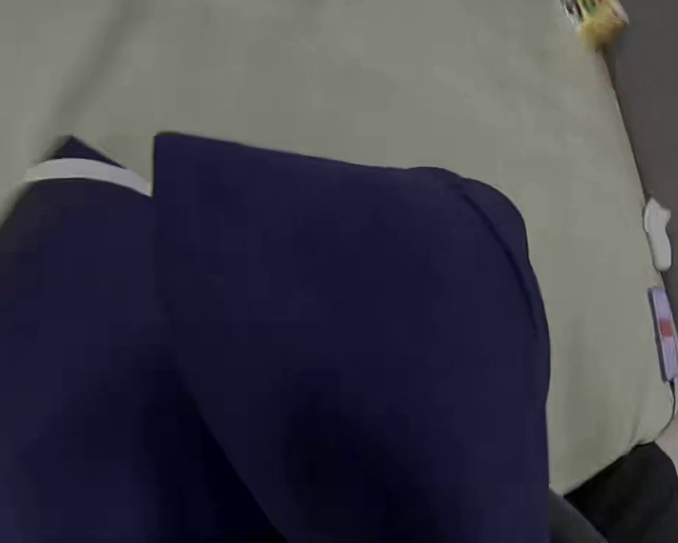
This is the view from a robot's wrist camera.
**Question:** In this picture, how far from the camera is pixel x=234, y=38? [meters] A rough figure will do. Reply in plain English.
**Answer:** The camera is separated from pixel x=234, y=38 by 0.25 m.

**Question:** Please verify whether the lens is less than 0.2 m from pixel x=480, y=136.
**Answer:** No.

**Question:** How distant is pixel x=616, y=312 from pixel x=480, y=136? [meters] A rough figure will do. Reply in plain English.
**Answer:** The distance of pixel x=480, y=136 from pixel x=616, y=312 is about 0.31 m.

